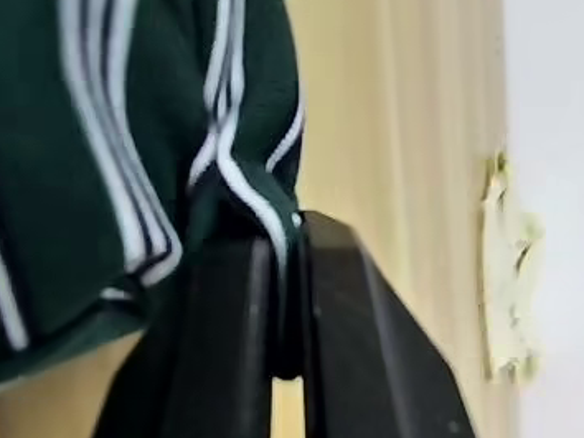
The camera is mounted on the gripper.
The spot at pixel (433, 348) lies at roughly 0.069 m from the camera.
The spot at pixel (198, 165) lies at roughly 0.101 m from the camera.
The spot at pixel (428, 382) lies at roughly 0.064 m from the camera.
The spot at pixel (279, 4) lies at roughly 0.122 m from the camera.
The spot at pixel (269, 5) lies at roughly 0.120 m from the camera.
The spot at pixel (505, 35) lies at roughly 0.577 m from the camera.
